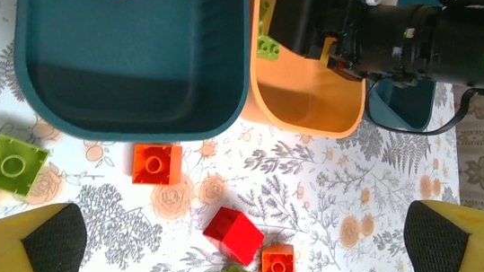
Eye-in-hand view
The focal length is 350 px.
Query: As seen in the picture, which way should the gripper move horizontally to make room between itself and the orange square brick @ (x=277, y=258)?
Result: Left.
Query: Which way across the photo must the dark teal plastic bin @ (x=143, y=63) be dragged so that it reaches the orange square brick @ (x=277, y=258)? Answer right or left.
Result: Right.
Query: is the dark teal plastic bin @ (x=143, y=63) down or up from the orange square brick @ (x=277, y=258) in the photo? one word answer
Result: Up.
